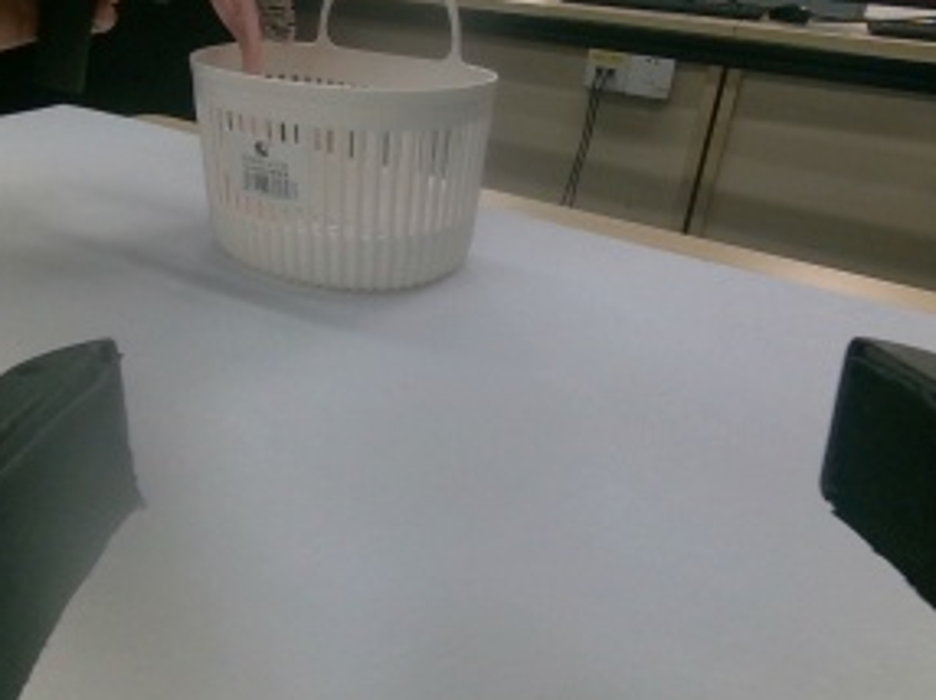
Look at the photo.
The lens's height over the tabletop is 0.161 m.
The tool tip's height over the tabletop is 0.101 m.
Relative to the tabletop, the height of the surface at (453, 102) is 0.094 m.
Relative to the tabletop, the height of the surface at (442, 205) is 0.044 m.
